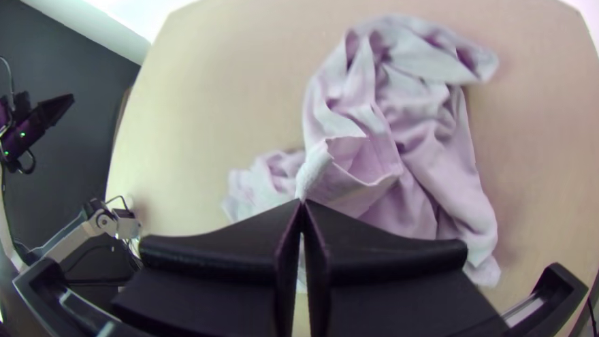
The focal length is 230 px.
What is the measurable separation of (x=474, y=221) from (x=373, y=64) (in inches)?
7.64

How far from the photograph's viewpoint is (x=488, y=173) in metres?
0.206

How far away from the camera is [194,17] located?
1.690ft

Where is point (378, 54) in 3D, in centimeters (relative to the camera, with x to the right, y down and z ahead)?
(9.3, -13.2, 23.9)

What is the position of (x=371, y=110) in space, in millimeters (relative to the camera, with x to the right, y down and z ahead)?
(70, -55, 215)

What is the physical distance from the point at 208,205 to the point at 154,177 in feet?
0.660

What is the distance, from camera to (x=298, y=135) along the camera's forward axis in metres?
0.316

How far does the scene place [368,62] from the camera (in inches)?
9.00

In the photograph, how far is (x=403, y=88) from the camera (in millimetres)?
230

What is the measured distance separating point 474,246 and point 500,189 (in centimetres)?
8.7

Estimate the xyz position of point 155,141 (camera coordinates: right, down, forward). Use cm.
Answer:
(-34.0, -5.6, 47.5)

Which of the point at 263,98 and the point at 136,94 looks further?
the point at 136,94

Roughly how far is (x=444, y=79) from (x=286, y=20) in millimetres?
296

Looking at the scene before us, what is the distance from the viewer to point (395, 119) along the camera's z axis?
0.726 feet

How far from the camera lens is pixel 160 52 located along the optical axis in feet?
1.841

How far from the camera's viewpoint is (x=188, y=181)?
0.400 m

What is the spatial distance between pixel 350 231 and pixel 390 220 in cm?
16.4

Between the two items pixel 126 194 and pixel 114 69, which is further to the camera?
pixel 114 69

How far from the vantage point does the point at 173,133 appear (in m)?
0.445

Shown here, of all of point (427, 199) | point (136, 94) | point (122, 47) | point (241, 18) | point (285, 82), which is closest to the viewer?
point (427, 199)

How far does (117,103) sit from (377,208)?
5.751ft

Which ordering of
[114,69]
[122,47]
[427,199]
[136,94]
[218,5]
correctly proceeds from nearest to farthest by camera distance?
1. [427,199]
2. [218,5]
3. [136,94]
4. [122,47]
5. [114,69]

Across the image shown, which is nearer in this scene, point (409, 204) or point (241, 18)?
point (409, 204)
